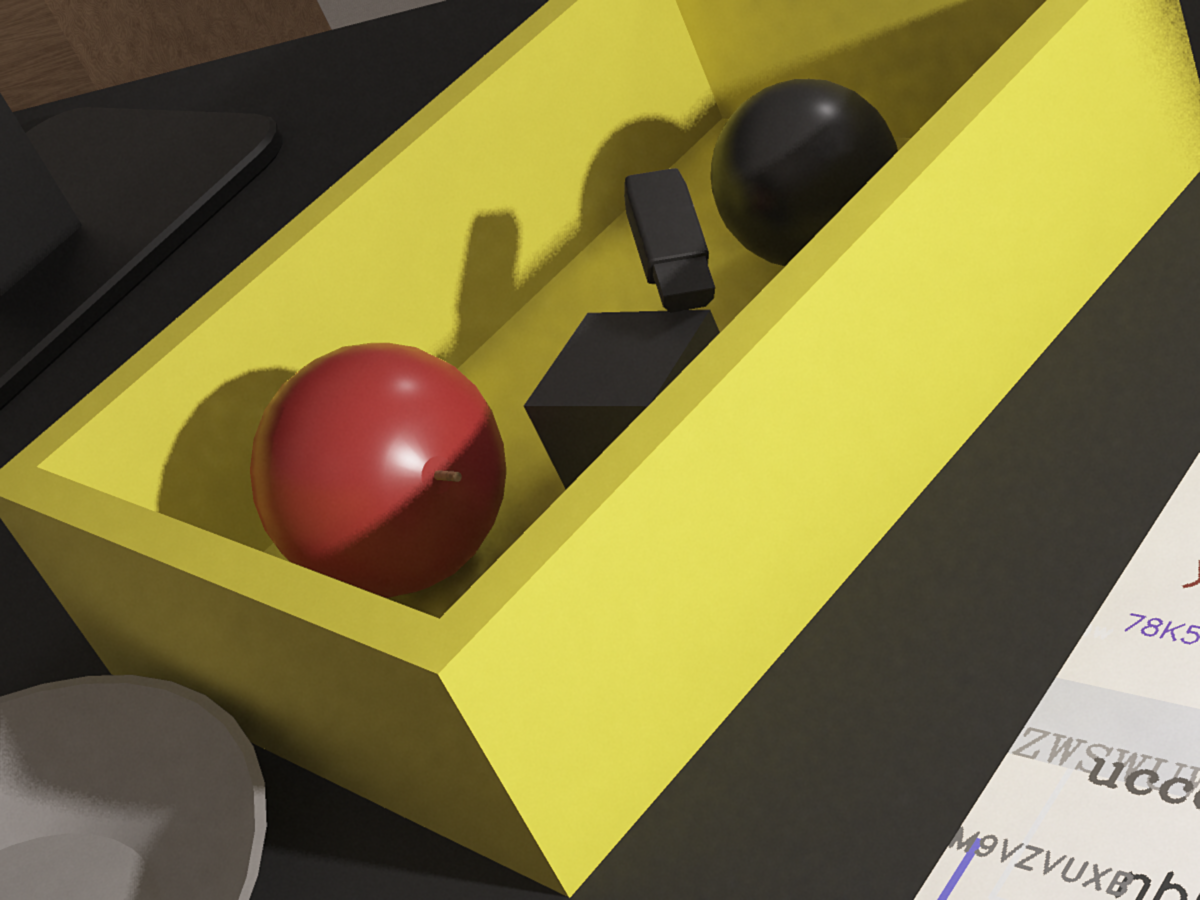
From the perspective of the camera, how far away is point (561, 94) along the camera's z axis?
2.305 ft

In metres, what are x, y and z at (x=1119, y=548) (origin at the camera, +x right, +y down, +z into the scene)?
(0.125, 0.024, 0.520)

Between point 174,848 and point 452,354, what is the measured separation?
0.659 ft

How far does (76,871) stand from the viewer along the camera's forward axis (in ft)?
1.861

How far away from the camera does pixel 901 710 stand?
19.89 inches

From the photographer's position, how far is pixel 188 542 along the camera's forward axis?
1.754ft

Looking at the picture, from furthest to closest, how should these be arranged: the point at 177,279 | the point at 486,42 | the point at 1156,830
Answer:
the point at 486,42, the point at 177,279, the point at 1156,830

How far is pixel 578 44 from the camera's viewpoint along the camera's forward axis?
0.703 m

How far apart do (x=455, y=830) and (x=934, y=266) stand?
186 millimetres

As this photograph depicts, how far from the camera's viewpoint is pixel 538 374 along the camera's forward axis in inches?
26.48

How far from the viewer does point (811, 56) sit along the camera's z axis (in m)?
0.703

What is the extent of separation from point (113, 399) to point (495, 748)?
0.194 metres

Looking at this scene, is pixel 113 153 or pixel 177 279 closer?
pixel 177 279

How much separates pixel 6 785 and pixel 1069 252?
0.327 meters

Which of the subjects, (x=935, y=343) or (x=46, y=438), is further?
(x=46, y=438)

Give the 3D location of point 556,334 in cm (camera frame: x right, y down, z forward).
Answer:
(-1.4, -3.7, 68.7)

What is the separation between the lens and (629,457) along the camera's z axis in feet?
1.614

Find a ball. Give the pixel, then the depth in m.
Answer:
(795, 163), 0.621 m
